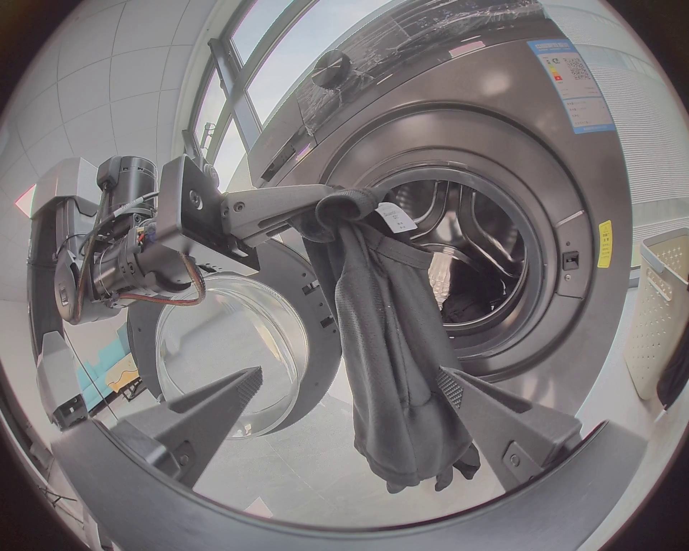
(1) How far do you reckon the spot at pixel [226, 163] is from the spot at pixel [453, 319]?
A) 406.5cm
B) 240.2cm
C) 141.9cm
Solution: B
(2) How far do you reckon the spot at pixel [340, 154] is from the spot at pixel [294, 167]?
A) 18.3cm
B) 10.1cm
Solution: B
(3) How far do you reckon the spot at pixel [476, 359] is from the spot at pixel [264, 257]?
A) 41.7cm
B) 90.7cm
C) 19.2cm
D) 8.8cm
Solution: A
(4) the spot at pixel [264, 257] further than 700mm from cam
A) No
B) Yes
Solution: A
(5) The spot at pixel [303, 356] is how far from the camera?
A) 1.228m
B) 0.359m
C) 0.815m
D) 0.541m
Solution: B
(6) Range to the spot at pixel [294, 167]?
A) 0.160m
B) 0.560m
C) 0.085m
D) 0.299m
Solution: D
